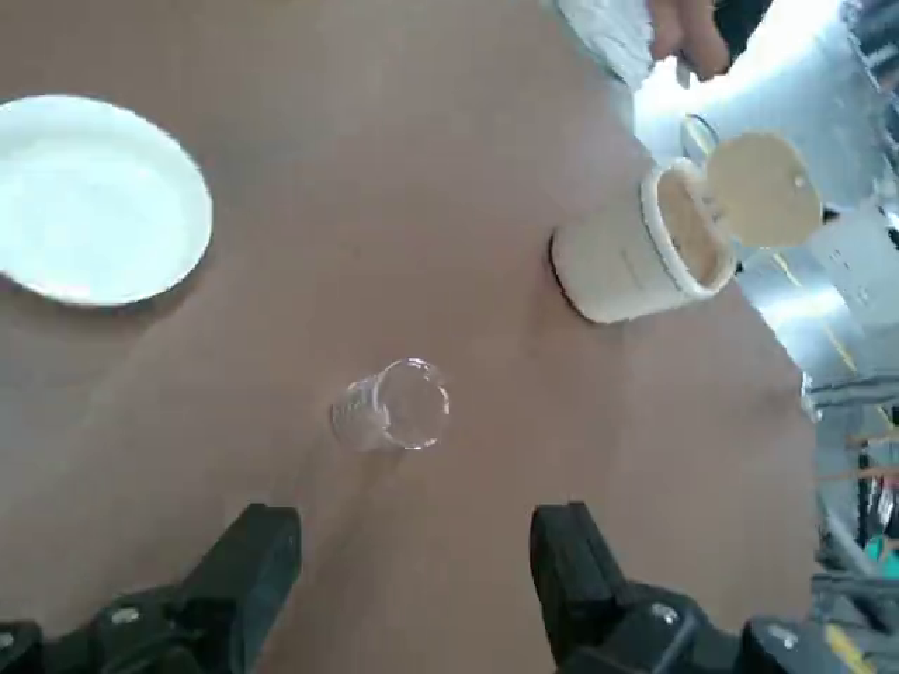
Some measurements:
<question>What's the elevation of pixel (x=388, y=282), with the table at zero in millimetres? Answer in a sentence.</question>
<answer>Its height is 0 millimetres.</answer>
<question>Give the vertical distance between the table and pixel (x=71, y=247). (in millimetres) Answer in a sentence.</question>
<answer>It's 24 millimetres up.</answer>
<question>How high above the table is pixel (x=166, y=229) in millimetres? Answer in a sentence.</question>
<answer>It's 26 millimetres up.</answer>
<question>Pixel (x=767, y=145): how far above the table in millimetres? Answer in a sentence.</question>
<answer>It's 211 millimetres up.</answer>
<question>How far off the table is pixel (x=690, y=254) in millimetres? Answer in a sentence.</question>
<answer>It's 104 millimetres up.</answer>
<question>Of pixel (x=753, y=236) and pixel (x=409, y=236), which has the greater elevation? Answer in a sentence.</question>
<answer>It's pixel (x=753, y=236).</answer>
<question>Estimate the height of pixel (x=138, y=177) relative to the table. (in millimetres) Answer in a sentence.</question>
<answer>Its height is 24 millimetres.</answer>
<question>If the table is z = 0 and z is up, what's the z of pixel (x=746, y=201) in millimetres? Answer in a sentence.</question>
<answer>Its height is 169 millimetres.</answer>
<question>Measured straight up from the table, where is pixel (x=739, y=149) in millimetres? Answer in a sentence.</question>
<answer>It's 186 millimetres up.</answer>
